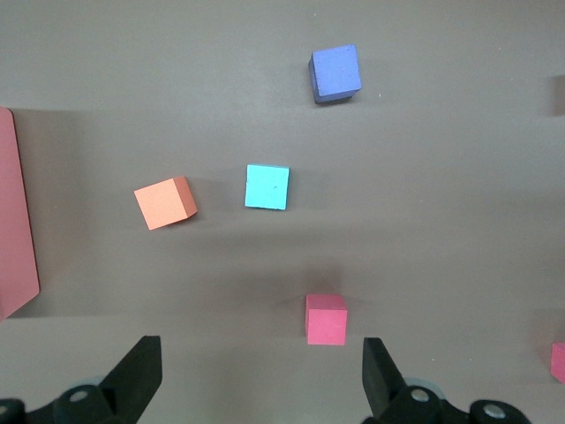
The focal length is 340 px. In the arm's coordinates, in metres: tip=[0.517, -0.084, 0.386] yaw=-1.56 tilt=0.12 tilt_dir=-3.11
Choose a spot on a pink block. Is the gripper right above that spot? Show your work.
Pink block: pixel (327, 309)
Going straight down, the gripper lands at: (278, 205)
Offset right in the picture ≈ 0.072 m
Offset up in the picture ≈ -0.152 m
Picture right, in the arm's axes = (cos(yaw), sin(yaw)) = (cos(-1.56), sin(-1.56)) = (0.011, -1.000)
Picture up, in the arm's axes = (-sin(yaw), cos(yaw)) = (1.000, 0.011)
Move = offset right · picture right + offset up · picture up = 0.072 · (0.011, -1.000) + (-0.152) · (1.000, 0.011) = (-0.151, -0.074) m
Goal = tip + move = (0.517, -0.084) + (-0.151, -0.074) = (0.366, -0.158) m
Distance to move = √((-0.151)² + (-0.074)²) = 0.168 m
Lined up (within 0.02 m)? 0.168 ≥ 0.02, so no
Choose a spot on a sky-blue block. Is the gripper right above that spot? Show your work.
Sky-blue block: pixel (334, 66)
Going straight down, the gripper lands at: (278, 205)
Offset right in the picture ≈ 0.080 m
Offset up in the picture ≈ 0.196 m
Picture right, in the arm's axes = (cos(yaw), sin(yaw)) = (cos(-1.56), sin(-1.56)) = (0.011, -1.000)
Picture up, in the arm's axes = (-sin(yaw), cos(yaw)) = (1.000, 0.011)
Move = offset right · picture right + offset up · picture up = 0.080 · (0.011, -1.000) + 0.196 · (1.000, 0.011) = (0.197, -0.078) m
Goal = tip + move = (0.517, -0.084) + (0.197, -0.078) = (0.714, -0.162) m
Distance to move = √(0.197² + (-0.078)²) = 0.212 m
Lined up (within 0.02 m)? 0.212 ≥ 0.02, so no
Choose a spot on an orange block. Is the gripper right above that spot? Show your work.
Orange block: pixel (165, 202)
Going straight down, the gripper lands at: (278, 205)
Offset right in the picture ≈ -0.158 m
Offset up in the picture ≈ 0.018 m
Picture right, in the arm's axes = (cos(yaw), sin(yaw)) = (cos(-1.56), sin(-1.56)) = (0.011, -1.000)
Picture up, in the arm's axes = (-sin(yaw), cos(yaw)) = (1.000, 0.011)
Move = offset right · picture right + offset up · picture up = -0.158 · (0.011, -1.000) + 0.018 · (1.000, 0.011) = (0.016, 0.158) m
Goal = tip + move = (0.517, -0.084) + (0.016, 0.158) = (0.533, 0.074) m
Distance to move = √(0.016² + 0.158²) = 0.159 m
Lined up (within 0.02 m)? 0.159 ≥ 0.02, so no
